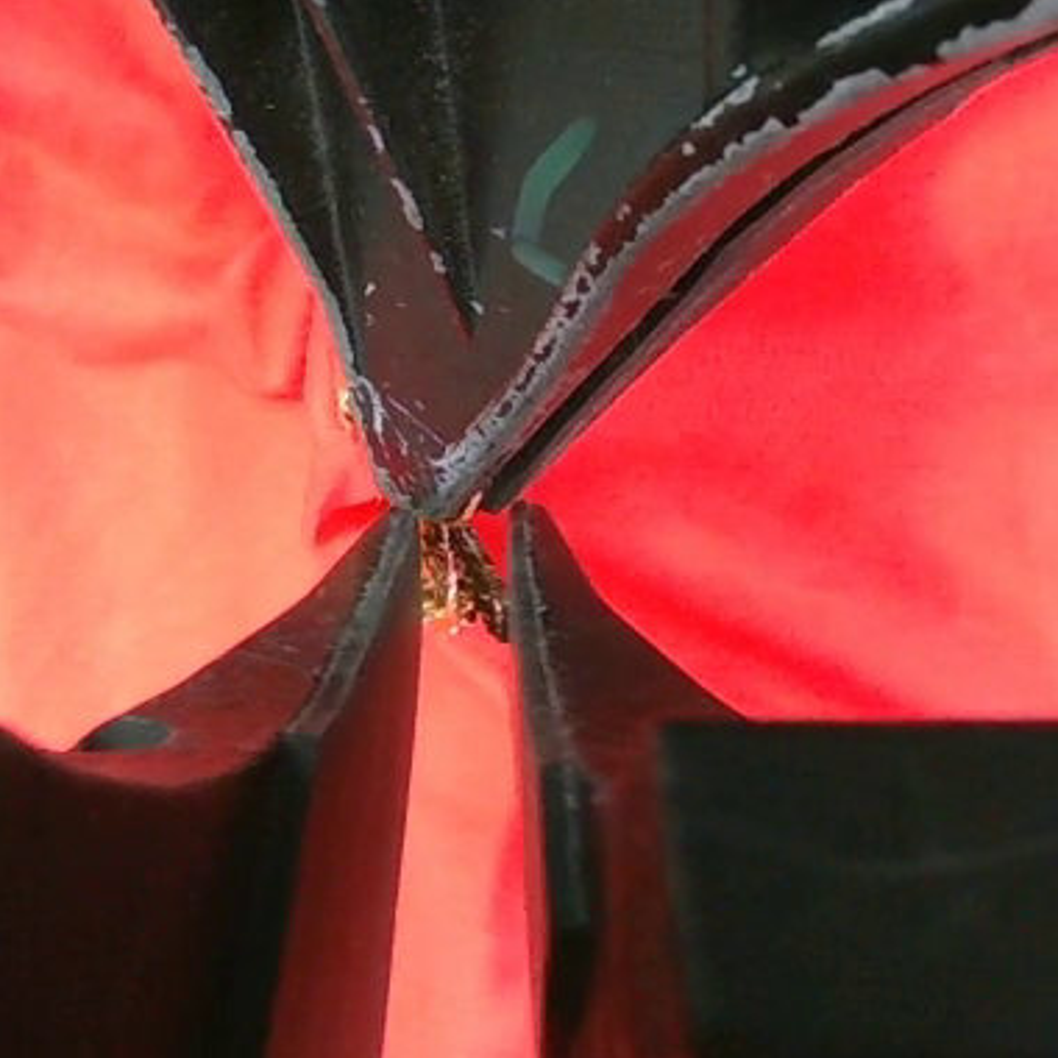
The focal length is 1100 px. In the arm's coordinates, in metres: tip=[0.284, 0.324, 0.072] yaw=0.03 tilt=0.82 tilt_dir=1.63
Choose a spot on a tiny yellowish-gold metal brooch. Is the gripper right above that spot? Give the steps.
Tiny yellowish-gold metal brooch: at (460, 572)
Where the gripper would land: (462, 527)
Error right in the picture ≈ 0.001 m
Error up in the picture ≈ -0.005 m
Picture right, in the arm's axes = (cos(yaw), sin(yaw)) = (cos(0.03), sin(0.03)) = (1.000, 0.030)
Picture up, in the arm's axes = (-sin(yaw), cos(yaw)) = (-0.030, 1.000)
Move = error right × picture right + error up × picture up = 0.001 × (1.000, 0.030) + (-0.005) × (-0.030, 1.000) = (0.001, -0.005) m
New position = tip + move = (0.284, 0.324) + (0.001, -0.005) = (0.285, 0.319) m
Distance to move = √(0.001² + (-0.005)²) = 0.005 m
Lined up (within 0.02 m)? 0.005 < 0.02, so yes
